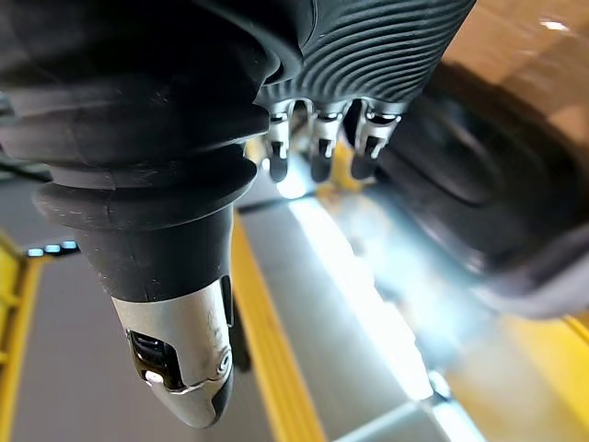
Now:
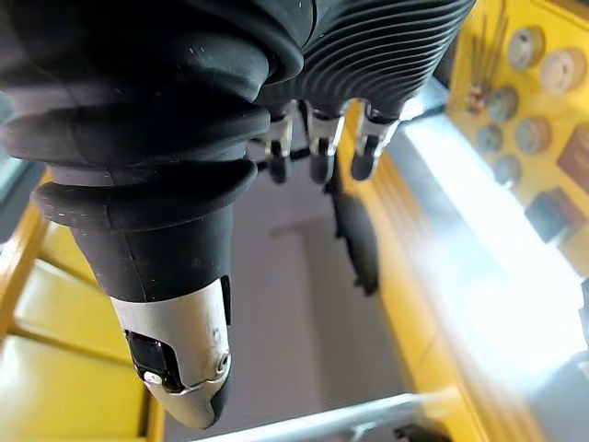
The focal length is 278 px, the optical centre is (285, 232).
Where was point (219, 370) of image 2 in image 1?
on the gripper
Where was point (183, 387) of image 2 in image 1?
on the gripper
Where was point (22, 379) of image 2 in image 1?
out of view
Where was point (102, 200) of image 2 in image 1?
on the gripper
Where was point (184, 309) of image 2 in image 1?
on the gripper
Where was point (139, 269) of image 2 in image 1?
on the gripper
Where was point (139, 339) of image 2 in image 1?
on the gripper
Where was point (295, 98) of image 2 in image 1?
on the gripper
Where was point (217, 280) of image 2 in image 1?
on the gripper
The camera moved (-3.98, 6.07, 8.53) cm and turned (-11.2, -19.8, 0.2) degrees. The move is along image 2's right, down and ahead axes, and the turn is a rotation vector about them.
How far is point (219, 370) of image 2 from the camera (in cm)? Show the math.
In image 1: it moves with the camera, so can't triangulate
Depth by eye ~ 7.9 cm
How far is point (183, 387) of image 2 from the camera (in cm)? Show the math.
In image 1: it moves with the camera, so can't triangulate
Depth by eye ~ 7.4 cm
